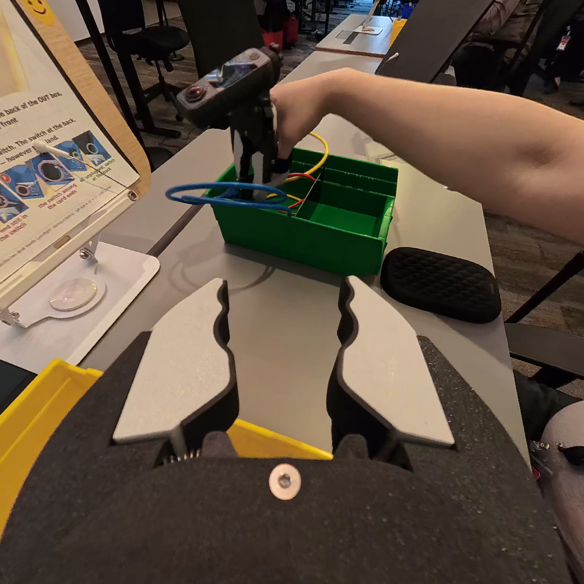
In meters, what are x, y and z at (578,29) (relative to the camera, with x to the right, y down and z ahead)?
(3.080, -2.815, 2.959)

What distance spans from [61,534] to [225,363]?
0.044m

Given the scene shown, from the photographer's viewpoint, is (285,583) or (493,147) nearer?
(285,583)

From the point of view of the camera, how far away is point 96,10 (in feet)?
12.662

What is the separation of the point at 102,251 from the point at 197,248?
16.2 cm

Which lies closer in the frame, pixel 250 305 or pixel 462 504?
pixel 462 504

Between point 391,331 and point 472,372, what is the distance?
1.166ft

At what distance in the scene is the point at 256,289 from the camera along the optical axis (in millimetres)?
431

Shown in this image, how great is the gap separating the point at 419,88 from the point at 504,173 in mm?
122

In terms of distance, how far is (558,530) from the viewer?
1.109ft

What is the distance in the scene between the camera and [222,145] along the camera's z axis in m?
0.738

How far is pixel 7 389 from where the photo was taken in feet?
1.030

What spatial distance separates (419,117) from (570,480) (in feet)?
1.579

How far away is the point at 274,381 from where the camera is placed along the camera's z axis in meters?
0.339

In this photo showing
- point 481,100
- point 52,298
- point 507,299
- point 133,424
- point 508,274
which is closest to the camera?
point 133,424

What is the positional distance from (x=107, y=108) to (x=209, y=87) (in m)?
0.143

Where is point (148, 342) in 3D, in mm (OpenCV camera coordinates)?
(-47, 17, 84)

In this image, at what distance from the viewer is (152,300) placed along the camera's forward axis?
0.406 metres

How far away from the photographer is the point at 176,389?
6.9 centimetres

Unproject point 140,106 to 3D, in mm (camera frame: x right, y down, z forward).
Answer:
(-1242, -1507, 2160)

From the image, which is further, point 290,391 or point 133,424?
point 290,391

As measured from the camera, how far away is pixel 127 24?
217.5cm

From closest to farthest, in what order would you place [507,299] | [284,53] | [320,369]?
[320,369] → [507,299] → [284,53]
